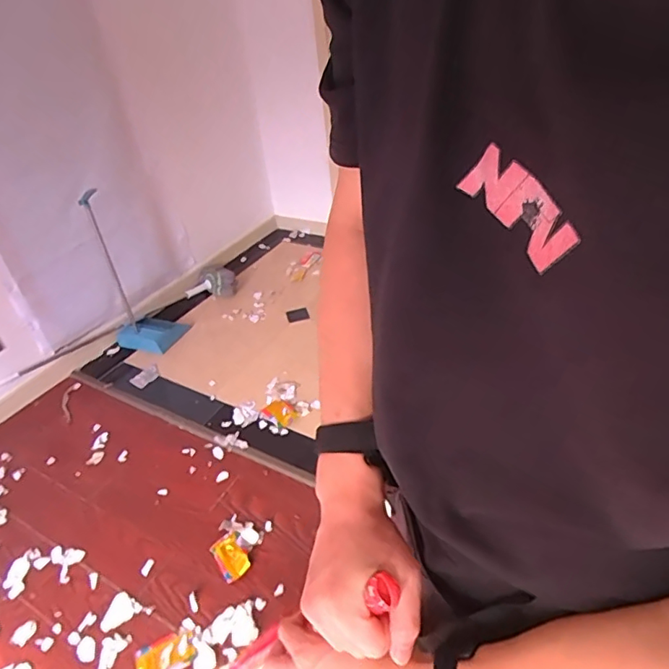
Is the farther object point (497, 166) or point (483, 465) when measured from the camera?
point (483, 465)

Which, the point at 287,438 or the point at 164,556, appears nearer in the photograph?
the point at 164,556

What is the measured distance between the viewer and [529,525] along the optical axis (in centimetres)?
30.1

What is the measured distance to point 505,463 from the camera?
300 millimetres

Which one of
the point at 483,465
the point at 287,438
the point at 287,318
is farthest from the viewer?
the point at 287,318

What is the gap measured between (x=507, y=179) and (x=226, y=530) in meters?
1.48

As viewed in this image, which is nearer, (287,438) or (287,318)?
(287,438)

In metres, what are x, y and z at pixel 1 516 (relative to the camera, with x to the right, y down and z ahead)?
(-1.056, 0.575, 1.624)

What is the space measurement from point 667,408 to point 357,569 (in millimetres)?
234

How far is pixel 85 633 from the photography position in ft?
4.35

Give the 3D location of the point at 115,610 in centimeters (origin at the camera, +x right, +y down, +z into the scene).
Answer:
(-58.0, 73.1, 135.6)

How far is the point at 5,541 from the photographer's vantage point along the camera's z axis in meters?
1.55

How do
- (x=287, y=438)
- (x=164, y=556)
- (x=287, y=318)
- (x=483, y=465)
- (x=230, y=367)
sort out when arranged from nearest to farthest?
(x=483, y=465) → (x=164, y=556) → (x=287, y=438) → (x=230, y=367) → (x=287, y=318)

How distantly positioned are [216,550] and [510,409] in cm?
136.5

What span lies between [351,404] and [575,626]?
20.6cm

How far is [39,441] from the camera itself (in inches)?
73.75

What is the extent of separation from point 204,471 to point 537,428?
1.57 metres

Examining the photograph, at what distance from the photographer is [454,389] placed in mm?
305

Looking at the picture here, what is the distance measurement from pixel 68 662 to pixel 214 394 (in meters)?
0.94

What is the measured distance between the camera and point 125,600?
137.9cm

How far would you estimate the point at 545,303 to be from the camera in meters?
0.22

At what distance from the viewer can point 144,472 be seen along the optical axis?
1710 mm

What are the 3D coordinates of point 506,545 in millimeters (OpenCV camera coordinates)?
(106, 130, 316)
